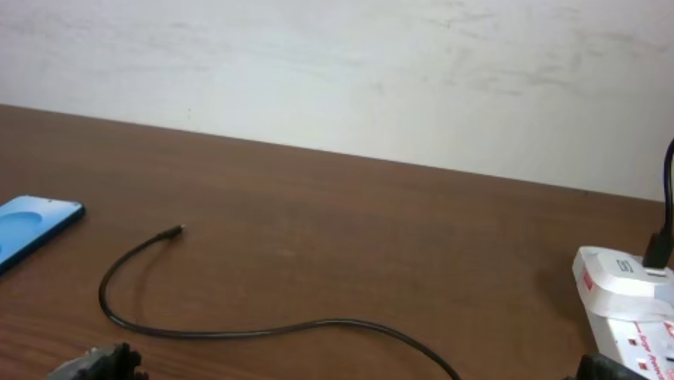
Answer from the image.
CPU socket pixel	Not in this picture
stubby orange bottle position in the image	No stubby orange bottle in this image
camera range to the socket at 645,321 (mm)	323
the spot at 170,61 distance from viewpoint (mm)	642
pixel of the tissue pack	Not visible
